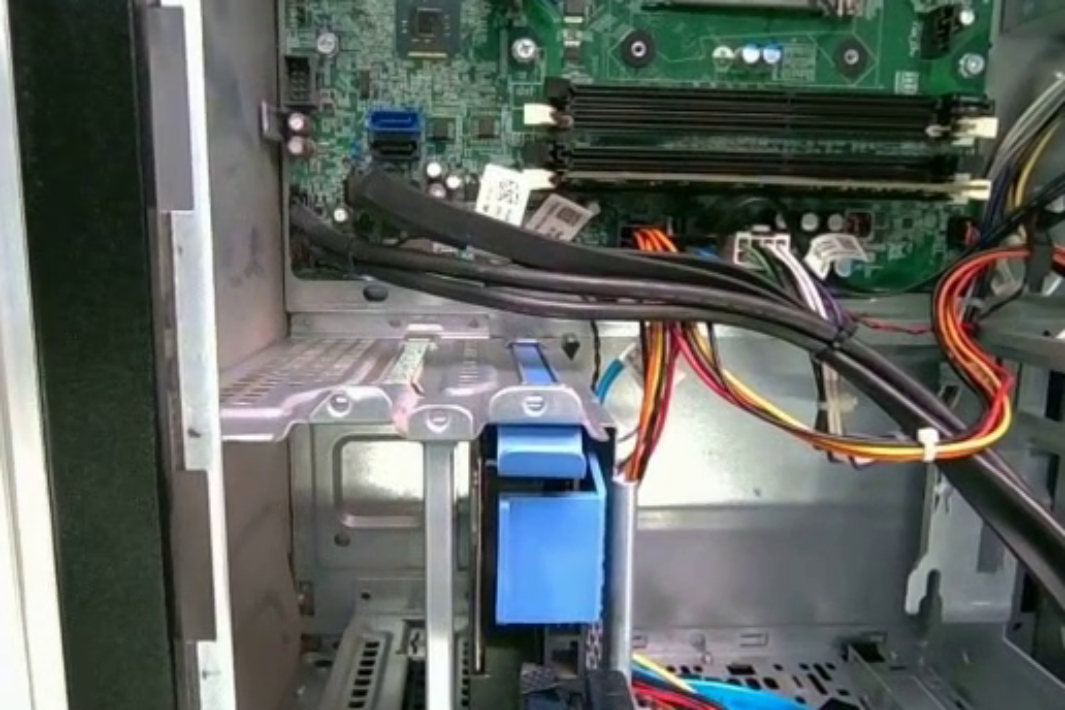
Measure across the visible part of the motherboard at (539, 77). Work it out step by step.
Real size ≈ 24.2 cm
Edge pixels: (283, 77), (985, 77)
Apparent size = 985 − 283 = 702 px
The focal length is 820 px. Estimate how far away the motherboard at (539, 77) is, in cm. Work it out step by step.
Distance = focal length × real size ÷ apparent size = 820 × 24.2 ÷ 702 = 28.3 cm
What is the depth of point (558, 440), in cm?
15.2
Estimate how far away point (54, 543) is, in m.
0.135
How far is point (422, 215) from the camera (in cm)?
22.0
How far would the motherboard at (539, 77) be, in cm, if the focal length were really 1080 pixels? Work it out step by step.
Distance = focal length × real size ÷ apparent size = 1080 × 24.2 ÷ 702 = 37.2 cm
